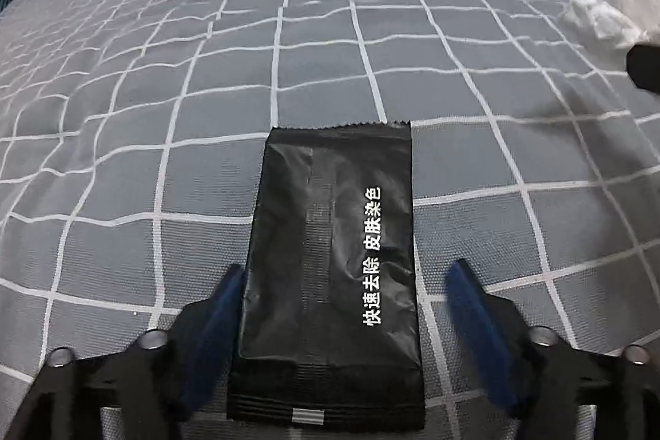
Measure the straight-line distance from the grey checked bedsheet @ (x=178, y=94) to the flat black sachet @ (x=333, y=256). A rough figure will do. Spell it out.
Five inches.

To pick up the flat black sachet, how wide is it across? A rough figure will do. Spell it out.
Two inches.

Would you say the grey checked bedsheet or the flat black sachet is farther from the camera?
The grey checked bedsheet.

